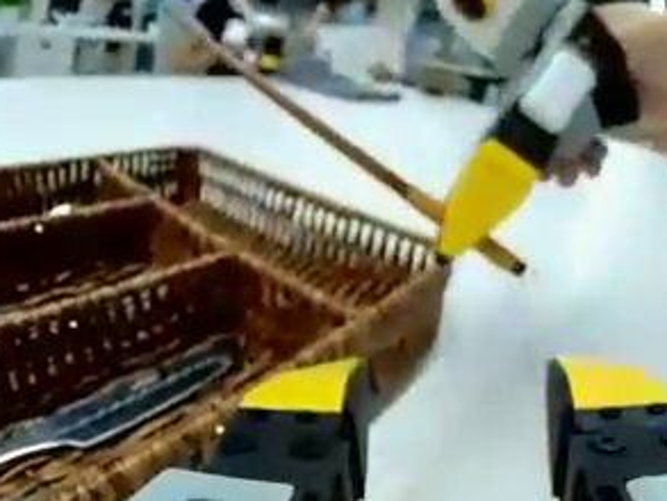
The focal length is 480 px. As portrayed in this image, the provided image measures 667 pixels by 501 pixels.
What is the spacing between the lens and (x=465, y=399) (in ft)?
0.758

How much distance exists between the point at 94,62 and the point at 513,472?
10.949 feet

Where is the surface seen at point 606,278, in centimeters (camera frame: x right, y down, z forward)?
(24.6, 3.4, 39.1)

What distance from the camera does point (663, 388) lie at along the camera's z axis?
79mm

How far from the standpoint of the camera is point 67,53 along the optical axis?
2.320 metres

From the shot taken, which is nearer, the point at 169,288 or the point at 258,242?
the point at 169,288

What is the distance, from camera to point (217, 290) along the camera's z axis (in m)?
0.234

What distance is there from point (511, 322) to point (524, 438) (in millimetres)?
116

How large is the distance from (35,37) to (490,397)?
2.859m

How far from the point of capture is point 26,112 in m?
0.571

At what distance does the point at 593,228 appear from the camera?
533mm

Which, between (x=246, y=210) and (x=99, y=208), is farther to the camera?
(x=246, y=210)

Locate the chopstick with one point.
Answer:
[319, 130]

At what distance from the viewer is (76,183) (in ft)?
1.029

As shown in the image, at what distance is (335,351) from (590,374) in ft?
0.330

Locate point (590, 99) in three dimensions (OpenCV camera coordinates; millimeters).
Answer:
(114, -66, 185)

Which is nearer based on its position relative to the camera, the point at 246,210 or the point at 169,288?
the point at 169,288

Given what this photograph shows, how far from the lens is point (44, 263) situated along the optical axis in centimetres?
23.5
